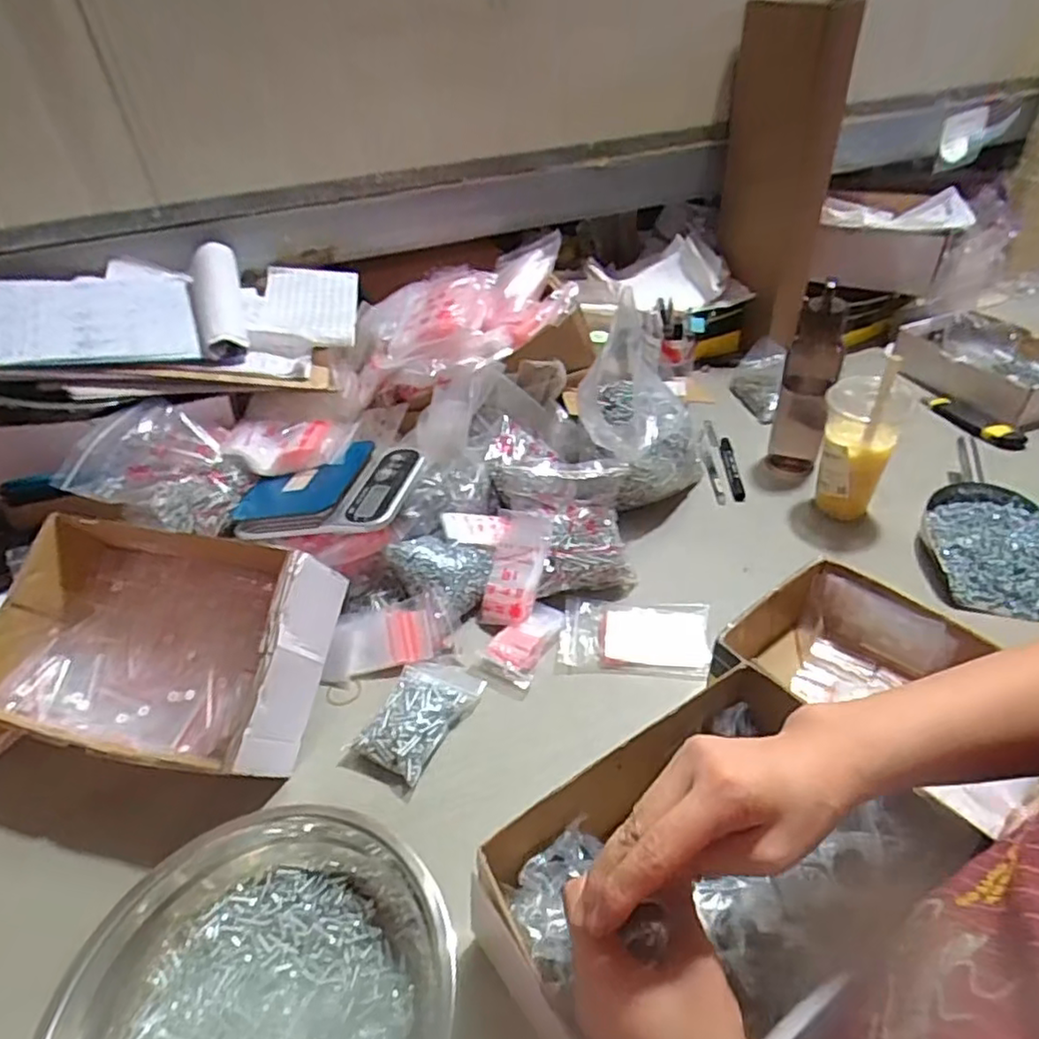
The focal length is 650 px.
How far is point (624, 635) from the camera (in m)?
0.672
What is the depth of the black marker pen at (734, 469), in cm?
91.2
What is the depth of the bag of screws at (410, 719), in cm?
61.8
